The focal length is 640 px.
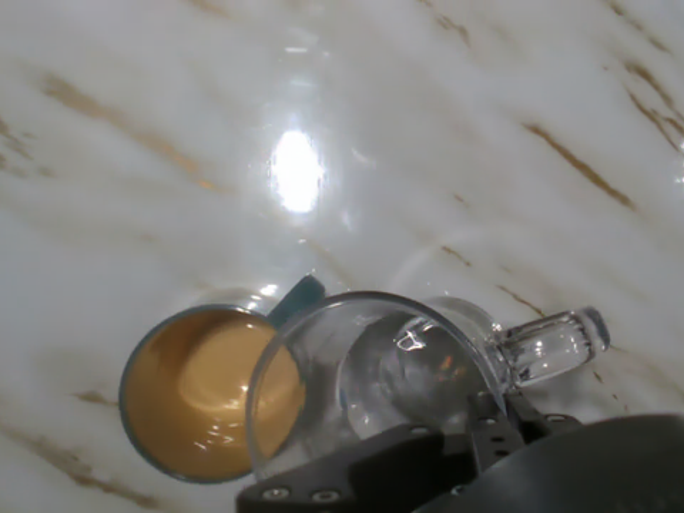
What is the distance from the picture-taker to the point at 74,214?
405 mm

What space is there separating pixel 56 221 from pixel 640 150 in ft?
1.225

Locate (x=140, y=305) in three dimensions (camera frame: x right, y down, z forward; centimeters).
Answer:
(-12.3, 3.0, 40.6)

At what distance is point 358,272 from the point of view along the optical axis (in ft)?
1.347

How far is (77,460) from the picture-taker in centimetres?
40.4

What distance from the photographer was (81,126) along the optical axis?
406 millimetres

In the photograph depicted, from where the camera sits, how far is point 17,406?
1.322 ft

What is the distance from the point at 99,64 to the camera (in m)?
0.406

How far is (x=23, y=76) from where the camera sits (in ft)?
1.328

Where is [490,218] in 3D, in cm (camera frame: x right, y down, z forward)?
(9.7, -2.5, 41.3)

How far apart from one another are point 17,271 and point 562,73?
36.2cm

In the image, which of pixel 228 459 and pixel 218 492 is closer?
pixel 228 459

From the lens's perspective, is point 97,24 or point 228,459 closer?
point 228,459

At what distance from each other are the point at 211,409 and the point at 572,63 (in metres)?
0.319

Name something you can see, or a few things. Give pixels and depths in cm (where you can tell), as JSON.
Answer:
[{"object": "little clear water", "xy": [402, 378]}, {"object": "blue-grey cup", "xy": [197, 392], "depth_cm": 39.7}]

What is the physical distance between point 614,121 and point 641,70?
39mm

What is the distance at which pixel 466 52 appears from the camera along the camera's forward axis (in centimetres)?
41.4
